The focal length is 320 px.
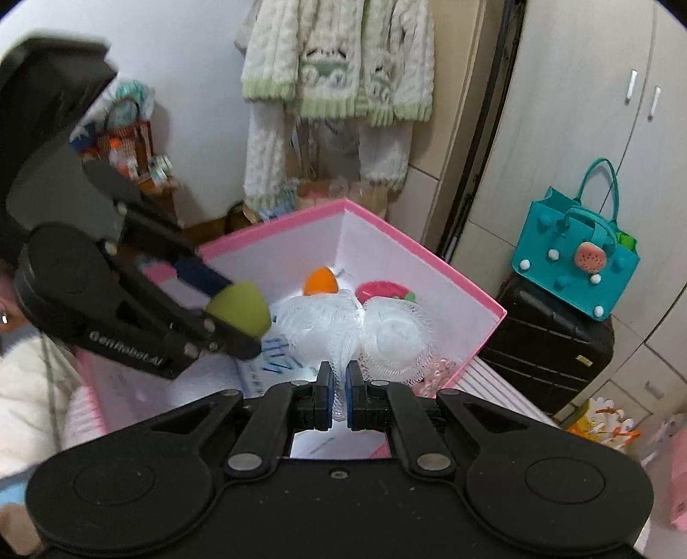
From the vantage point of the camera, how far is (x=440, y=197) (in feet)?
3.522

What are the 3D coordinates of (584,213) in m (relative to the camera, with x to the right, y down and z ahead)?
(0.437, -0.150, 0.426)

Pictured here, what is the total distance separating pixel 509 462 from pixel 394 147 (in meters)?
1.107

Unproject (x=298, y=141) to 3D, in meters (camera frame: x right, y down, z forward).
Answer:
(-0.174, -0.687, 1.278)

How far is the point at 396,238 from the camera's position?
303mm

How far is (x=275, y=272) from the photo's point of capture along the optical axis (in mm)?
326

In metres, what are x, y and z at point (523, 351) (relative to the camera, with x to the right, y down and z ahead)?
(0.475, 0.138, 0.714)

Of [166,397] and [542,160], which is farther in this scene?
[542,160]

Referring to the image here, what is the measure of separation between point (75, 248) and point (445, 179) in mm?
1120

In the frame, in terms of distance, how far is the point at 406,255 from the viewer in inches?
11.84

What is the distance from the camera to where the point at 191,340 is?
135 mm

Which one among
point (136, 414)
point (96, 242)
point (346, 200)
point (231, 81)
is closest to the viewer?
point (96, 242)

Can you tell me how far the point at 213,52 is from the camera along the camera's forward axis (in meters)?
0.919

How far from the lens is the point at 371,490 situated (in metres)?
0.050

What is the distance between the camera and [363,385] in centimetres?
10.6

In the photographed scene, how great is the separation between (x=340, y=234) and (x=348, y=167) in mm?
1041

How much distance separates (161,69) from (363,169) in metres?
0.893

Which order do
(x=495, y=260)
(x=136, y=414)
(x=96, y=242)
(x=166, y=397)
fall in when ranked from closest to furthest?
(x=96, y=242)
(x=136, y=414)
(x=166, y=397)
(x=495, y=260)

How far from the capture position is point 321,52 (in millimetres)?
608

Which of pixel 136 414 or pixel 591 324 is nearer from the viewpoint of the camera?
pixel 136 414

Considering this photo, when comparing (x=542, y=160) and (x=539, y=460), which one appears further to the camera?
(x=542, y=160)

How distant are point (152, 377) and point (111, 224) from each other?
189 millimetres

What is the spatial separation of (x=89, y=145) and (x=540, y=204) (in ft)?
4.293
